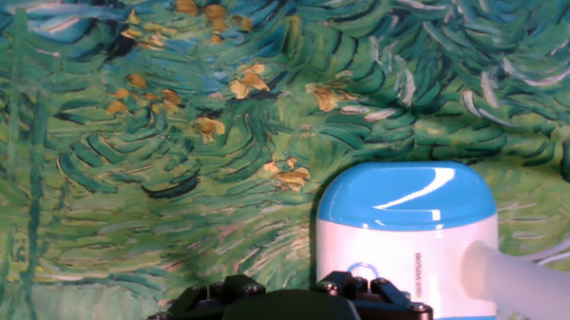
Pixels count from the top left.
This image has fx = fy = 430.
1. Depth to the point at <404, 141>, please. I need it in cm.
35.6 centimeters.
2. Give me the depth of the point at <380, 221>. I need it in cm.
33.1 centimeters.
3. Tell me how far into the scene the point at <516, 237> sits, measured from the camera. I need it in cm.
39.1 centimeters.
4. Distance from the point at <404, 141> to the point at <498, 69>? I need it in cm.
11.6 centimeters.
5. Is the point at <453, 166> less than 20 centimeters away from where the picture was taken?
No.
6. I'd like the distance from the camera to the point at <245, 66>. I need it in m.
0.331 meters.
